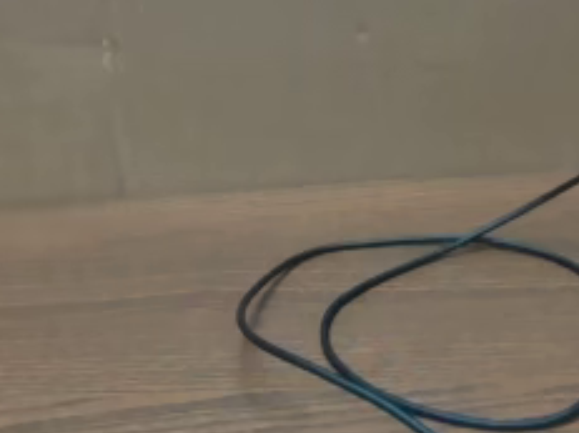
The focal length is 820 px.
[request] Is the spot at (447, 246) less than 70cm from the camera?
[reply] Yes
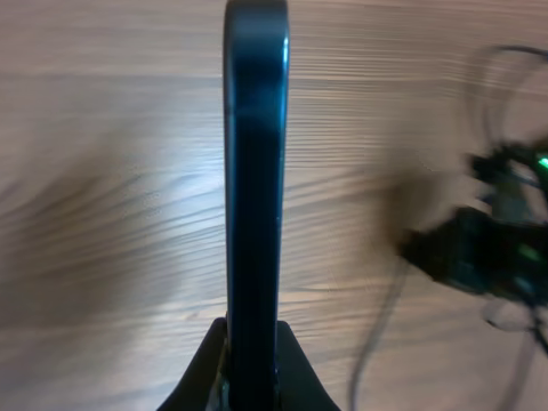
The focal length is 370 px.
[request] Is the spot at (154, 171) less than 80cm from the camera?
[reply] Yes
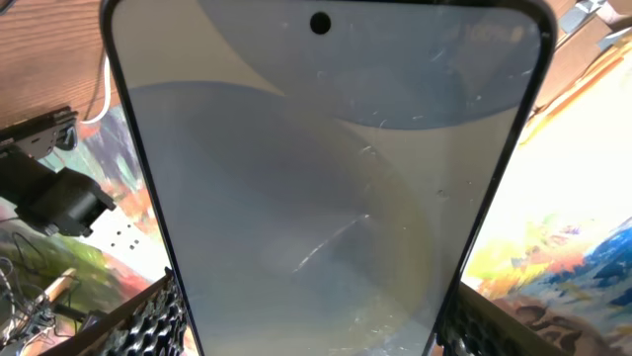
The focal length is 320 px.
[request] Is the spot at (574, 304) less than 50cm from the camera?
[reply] No
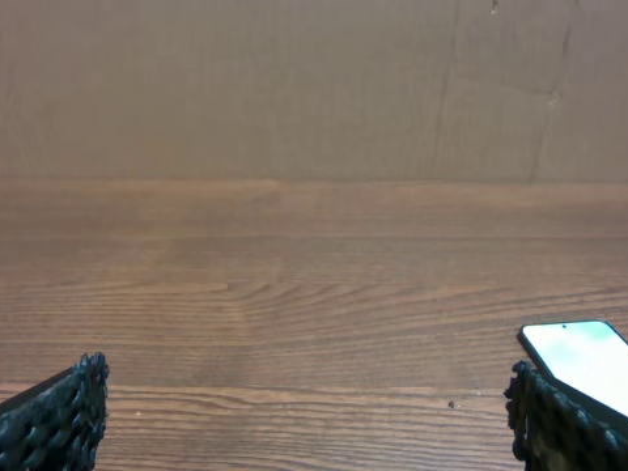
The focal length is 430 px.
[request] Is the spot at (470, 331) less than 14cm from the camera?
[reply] No
